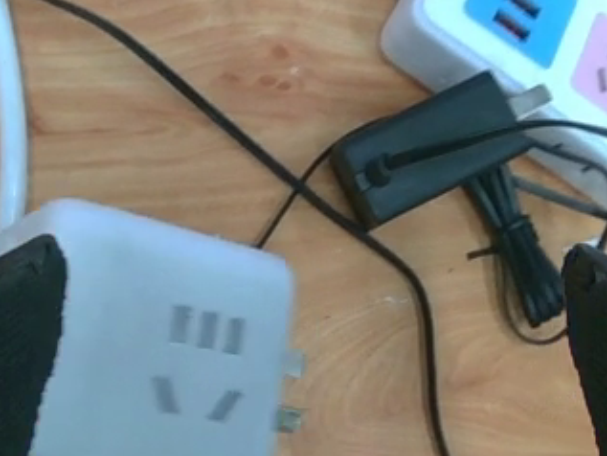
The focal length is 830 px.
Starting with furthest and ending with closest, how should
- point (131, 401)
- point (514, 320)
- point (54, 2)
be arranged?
point (514, 320), point (54, 2), point (131, 401)

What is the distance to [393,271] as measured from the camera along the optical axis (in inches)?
10.10

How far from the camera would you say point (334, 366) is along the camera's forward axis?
0.244 m

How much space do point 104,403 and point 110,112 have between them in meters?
0.102

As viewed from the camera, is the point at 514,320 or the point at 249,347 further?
the point at 514,320

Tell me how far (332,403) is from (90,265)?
101mm

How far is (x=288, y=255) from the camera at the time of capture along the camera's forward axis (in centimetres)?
24.5

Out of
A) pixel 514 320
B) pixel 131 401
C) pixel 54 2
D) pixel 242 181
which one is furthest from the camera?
pixel 514 320

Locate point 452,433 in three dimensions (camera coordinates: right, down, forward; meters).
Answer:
(0.045, 0.061, 0.252)

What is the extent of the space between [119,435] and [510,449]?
0.457ft

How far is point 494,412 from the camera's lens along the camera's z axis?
25.8 centimetres

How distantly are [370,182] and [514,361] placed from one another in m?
0.083

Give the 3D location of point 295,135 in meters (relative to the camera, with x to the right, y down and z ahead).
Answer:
(-0.002, -0.029, 0.255)

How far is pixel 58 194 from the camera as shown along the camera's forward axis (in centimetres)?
22.7

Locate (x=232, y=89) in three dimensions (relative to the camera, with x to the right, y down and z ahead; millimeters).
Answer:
(-22, -43, 251)

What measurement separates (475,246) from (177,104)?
10.5 cm

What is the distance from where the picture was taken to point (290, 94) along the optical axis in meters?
0.257

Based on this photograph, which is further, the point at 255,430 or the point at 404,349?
the point at 404,349

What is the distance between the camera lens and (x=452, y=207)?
26.9cm

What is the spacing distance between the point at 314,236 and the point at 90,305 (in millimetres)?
98

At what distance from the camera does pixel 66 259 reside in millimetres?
158

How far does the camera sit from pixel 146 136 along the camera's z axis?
0.239m

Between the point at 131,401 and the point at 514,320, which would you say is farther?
the point at 514,320
